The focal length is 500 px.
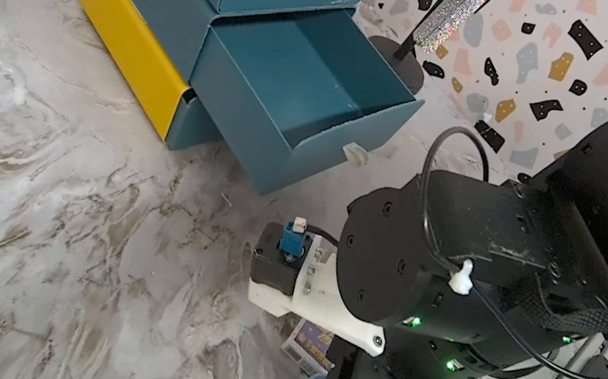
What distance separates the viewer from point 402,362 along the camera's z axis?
0.29 meters

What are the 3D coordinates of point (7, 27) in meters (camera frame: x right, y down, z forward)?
(-0.291, -0.148, 0.460)

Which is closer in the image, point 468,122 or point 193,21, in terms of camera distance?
point 193,21

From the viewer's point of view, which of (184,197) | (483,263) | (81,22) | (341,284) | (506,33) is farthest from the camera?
(506,33)

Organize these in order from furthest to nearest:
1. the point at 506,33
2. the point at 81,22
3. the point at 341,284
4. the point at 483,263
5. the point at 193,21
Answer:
the point at 506,33 → the point at 81,22 → the point at 193,21 → the point at 341,284 → the point at 483,263

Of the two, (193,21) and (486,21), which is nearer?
(193,21)

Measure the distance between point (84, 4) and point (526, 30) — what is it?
0.63 metres

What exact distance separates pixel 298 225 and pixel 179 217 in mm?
175

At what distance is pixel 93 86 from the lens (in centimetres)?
47.1

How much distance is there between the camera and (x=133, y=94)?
49.3 cm

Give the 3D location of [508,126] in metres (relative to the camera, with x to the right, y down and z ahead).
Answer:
(0.329, -0.097, 0.841)

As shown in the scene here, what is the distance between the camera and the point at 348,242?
247 mm

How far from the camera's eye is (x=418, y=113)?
0.74 m

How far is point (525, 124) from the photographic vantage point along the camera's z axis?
81.9 centimetres

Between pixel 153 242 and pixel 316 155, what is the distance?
0.504 ft

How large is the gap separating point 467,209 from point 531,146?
2.260 ft

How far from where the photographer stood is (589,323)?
8.09 inches

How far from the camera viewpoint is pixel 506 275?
0.665 feet

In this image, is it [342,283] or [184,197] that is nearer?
[342,283]

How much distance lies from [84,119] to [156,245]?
13.6 cm

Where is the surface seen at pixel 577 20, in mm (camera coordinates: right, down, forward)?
(383, -225, 734)

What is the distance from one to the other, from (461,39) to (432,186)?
28.17 inches

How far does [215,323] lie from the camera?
40.3 centimetres
